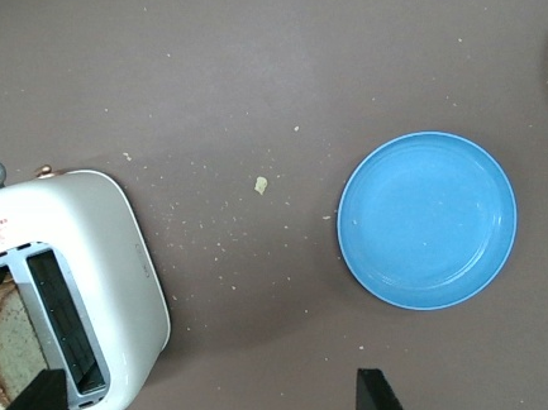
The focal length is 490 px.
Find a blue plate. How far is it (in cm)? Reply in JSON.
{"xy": [427, 208], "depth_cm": 55.5}
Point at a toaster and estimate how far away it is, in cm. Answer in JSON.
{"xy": [58, 232], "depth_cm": 40.5}
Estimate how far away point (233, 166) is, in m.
0.559
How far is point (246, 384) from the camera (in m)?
0.583
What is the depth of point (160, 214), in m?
0.565
